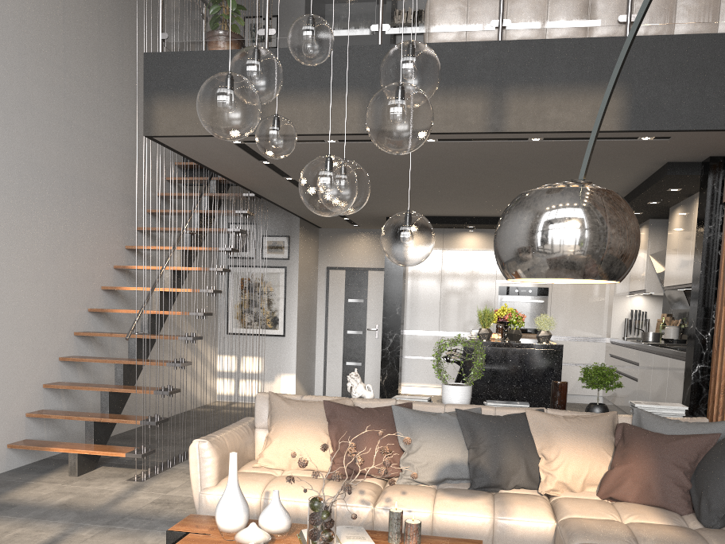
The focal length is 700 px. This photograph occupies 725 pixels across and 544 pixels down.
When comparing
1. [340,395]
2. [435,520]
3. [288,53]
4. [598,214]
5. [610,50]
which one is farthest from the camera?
[340,395]

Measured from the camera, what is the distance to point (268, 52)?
9.48ft

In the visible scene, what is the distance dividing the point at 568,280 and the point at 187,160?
779cm

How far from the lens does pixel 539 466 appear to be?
158 inches

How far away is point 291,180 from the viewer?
7.12 m

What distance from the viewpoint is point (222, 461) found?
13.2 ft

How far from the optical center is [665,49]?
4820mm

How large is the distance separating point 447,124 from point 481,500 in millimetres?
2616

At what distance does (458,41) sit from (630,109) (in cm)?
127

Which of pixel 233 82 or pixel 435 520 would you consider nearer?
pixel 233 82

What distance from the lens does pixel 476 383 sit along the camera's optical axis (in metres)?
6.43

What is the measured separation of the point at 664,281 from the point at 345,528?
17.6 ft

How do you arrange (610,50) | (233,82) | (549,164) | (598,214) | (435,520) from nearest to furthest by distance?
(598,214) → (233,82) → (435,520) → (610,50) → (549,164)

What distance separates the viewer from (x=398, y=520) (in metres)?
3.02

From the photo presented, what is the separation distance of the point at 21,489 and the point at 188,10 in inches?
147

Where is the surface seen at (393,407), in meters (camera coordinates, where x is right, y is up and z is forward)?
(0.20, -0.86, 4.36)

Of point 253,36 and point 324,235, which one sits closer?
point 253,36

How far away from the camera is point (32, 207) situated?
19.5 ft

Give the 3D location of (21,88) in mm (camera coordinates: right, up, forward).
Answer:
(-2750, 1457, 5867)

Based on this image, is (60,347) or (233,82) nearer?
(233,82)

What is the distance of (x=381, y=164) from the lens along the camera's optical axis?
6.15 metres

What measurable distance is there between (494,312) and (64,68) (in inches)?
179

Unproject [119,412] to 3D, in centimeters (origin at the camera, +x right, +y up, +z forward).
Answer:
(-215, -124, 602)
